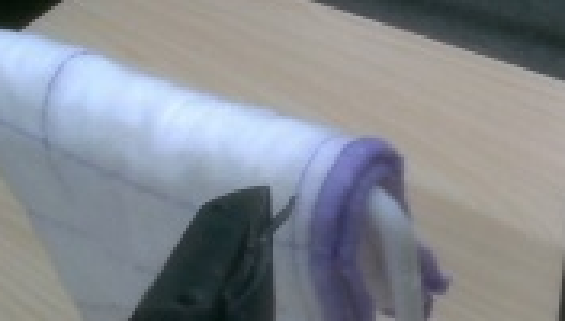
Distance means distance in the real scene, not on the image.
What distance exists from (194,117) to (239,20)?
385 millimetres

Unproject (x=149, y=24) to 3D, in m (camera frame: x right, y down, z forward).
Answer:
(-0.102, -0.106, 0.564)

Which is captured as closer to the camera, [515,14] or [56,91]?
[56,91]

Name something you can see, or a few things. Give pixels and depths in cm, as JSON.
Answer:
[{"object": "cloth", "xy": [142, 194], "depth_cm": 18.7}]

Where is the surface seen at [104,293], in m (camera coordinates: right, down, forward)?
(-0.063, 0.048, 0.256)

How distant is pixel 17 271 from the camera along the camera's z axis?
0.419m

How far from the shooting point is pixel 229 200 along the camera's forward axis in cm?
9.8

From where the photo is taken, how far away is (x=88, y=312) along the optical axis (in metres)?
0.279

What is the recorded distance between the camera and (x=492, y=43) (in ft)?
4.645

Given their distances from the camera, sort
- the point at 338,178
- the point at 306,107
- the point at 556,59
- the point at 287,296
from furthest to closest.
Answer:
the point at 556,59, the point at 306,107, the point at 287,296, the point at 338,178

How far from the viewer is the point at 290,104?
468 millimetres

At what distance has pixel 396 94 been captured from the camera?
45.4 cm

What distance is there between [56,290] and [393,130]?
21.8 cm

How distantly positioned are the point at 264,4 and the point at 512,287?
0.309 meters

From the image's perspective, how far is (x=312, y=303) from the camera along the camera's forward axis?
0.580 ft

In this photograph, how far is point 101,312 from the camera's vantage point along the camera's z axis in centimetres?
27.2

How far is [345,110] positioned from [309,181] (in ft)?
0.991

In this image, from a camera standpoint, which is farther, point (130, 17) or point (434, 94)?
point (130, 17)
